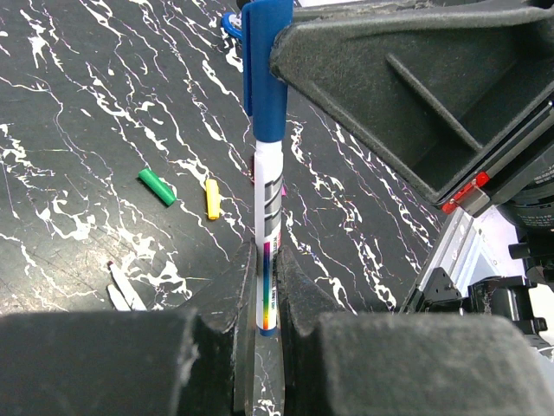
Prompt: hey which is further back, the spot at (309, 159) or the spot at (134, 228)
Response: As for the spot at (309, 159) and the spot at (134, 228), the farther away is the spot at (309, 159).

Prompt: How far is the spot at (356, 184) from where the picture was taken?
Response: The image puts the spot at (356, 184) at a depth of 515 mm.

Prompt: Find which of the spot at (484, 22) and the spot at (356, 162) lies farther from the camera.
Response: Checking the spot at (484, 22) against the spot at (356, 162), the farther from the camera turns out to be the spot at (356, 162).

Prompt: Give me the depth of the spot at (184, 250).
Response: The depth at the spot at (184, 250) is 330 mm.

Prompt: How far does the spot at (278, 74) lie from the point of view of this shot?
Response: From where the picture was taken, the spot at (278, 74) is about 94 mm away.

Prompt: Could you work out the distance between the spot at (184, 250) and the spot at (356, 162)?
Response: The segment joining the spot at (184, 250) and the spot at (356, 162) has a length of 320 mm.

